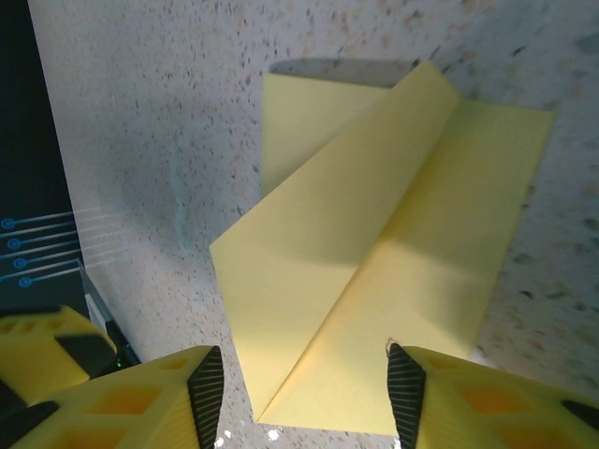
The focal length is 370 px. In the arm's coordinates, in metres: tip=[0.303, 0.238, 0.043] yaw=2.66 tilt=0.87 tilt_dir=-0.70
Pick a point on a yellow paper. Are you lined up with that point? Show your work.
Yellow paper: pixel (374, 271)
Where the gripper would land if lowered straight down: (391, 316)
Gap right in the image ≈ -0.007 m
Gap up in the image ≈ 0.013 m
Image right, in the arm's axes = (cos(yaw), sin(yaw)) = (cos(2.66), sin(2.66)) = (-0.886, 0.463)
Image up, in the arm's axes = (-sin(yaw), cos(yaw)) = (-0.463, -0.886)
Move = gap right × image right + gap up × image up = -0.007 × (-0.886, 0.463) + 0.013 × (-0.463, -0.886) = (0.000, -0.015) m
New position = tip + move = (0.303, 0.238) + (0.000, -0.015) = (0.303, 0.223) m
Distance to move = √(0.000² + (-0.015)²) = 0.015 m
Lined up (within 0.02 m)? 0.015 < 0.02, so yes
